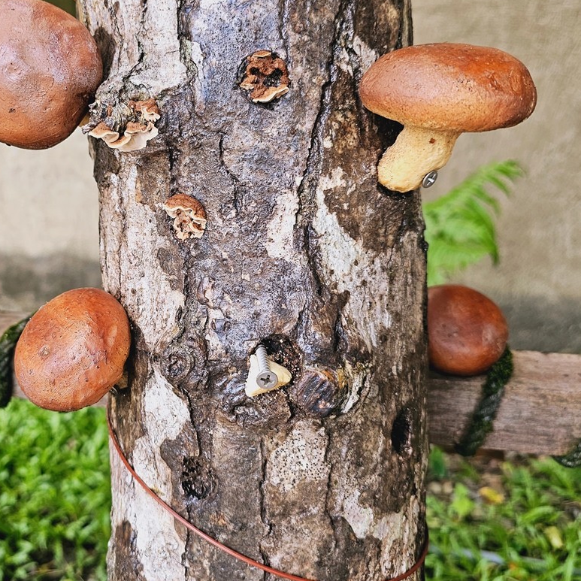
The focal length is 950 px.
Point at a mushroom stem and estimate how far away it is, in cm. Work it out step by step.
Location: (415, 157)
Opposite edges: (379, 183), (454, 131)
Apparent span = √((454 - 379)² + (183 - 131)²) = 91 px
Actual span ≈ 4.5 cm
Depth = focal length · actual span / apparent span = 950 · 4.5 / 91 = 47.0 cm
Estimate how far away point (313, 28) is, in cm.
47.2
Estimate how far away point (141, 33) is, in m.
0.490
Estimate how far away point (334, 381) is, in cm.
46.6
